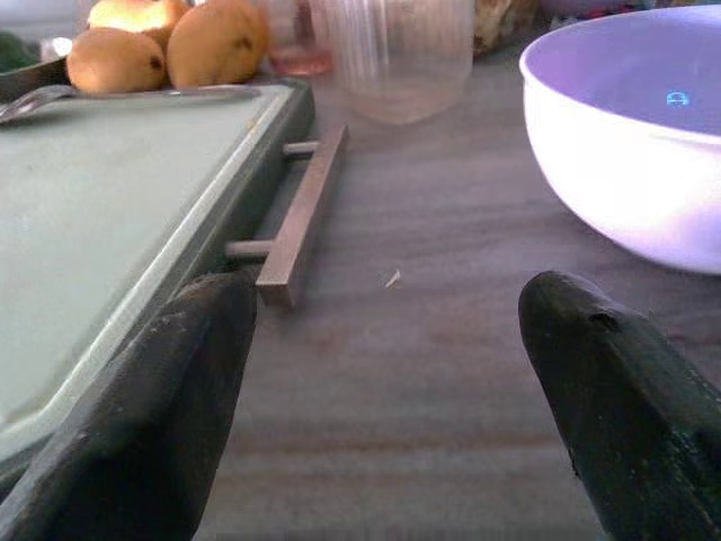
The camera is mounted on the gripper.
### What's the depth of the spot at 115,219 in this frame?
Depth: 0.189 m.

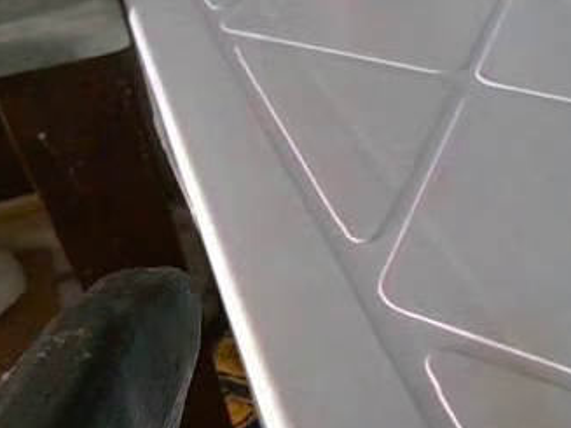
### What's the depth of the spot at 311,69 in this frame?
Depth: 0.248 m.

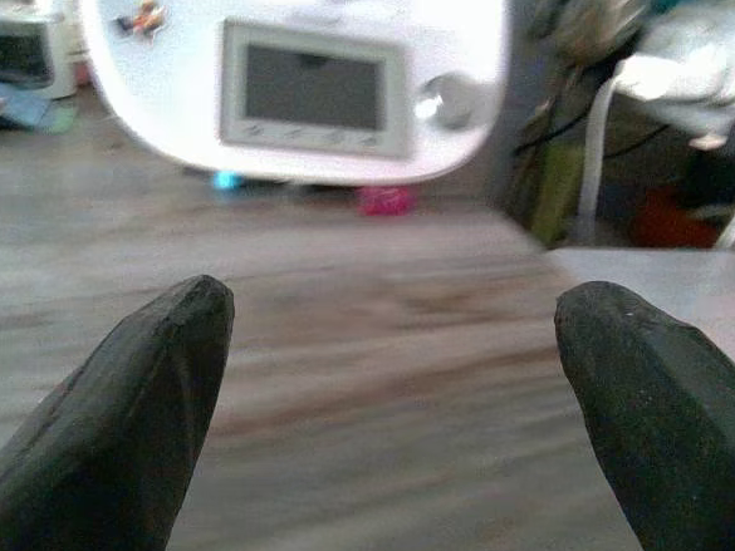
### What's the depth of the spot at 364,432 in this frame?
Depth: 0.166 m.

